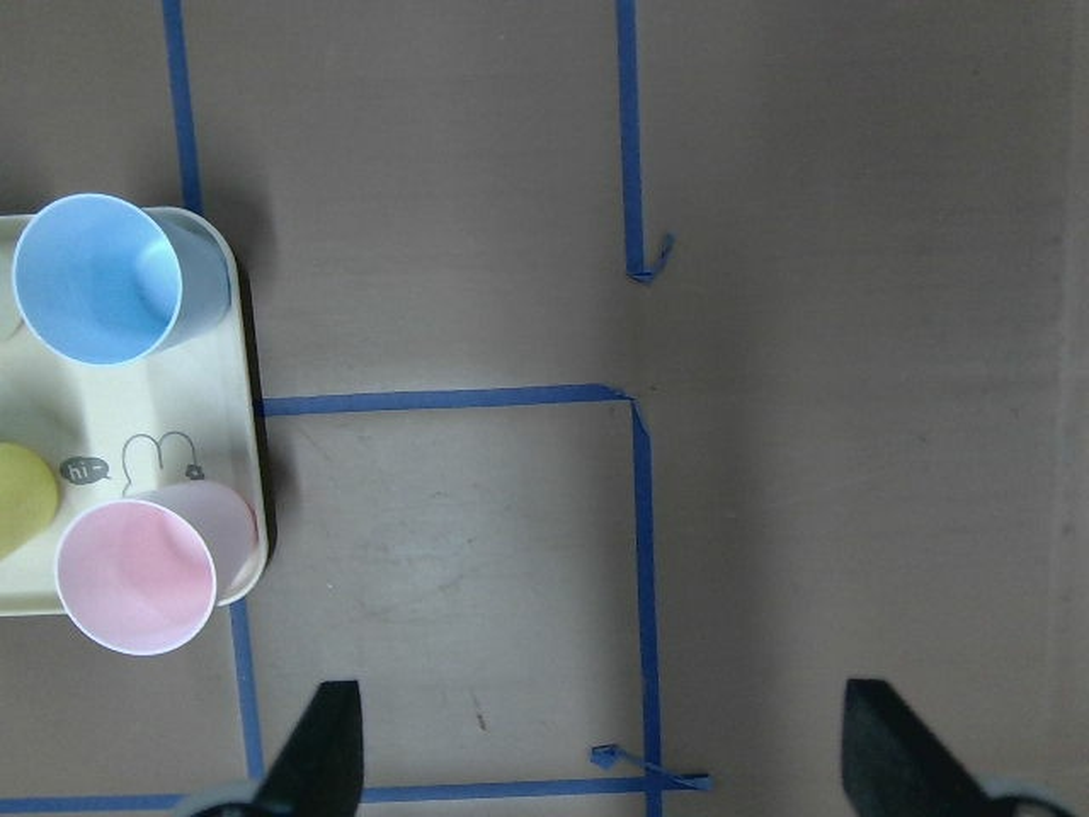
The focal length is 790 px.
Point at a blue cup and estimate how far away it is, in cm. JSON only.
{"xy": [114, 281], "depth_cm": 41.9}
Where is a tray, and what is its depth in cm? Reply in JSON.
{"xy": [157, 421], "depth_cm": 44.9}
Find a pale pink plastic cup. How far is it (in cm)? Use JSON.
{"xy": [145, 565], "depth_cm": 42.9}
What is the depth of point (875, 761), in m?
0.132
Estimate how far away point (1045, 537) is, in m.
0.458
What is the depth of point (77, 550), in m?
0.383
